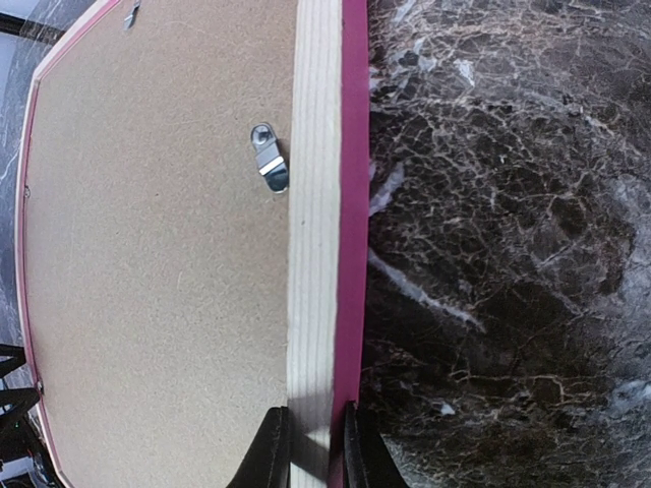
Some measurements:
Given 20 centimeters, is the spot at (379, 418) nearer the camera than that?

yes

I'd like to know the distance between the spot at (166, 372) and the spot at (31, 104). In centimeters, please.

Roughly 31.9 centimeters.

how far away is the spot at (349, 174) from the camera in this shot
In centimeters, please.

The camera is 8.7 centimeters from the spot at (349, 174).

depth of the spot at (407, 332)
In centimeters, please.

I'd estimate 9.3 centimeters.

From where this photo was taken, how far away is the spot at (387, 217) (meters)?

I'd say 0.096 meters.

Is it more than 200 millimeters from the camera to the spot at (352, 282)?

no

